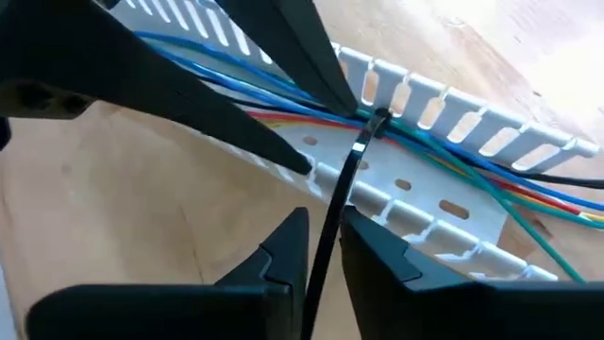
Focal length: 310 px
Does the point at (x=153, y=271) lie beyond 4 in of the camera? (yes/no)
Yes.
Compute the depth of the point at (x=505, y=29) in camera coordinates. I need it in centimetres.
14.6 cm.
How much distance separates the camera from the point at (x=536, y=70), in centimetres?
14.0 cm.
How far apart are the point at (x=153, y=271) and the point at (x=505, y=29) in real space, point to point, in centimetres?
20.3 cm.
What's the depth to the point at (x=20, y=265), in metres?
0.147 m.
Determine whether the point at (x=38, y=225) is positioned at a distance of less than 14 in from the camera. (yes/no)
Yes.
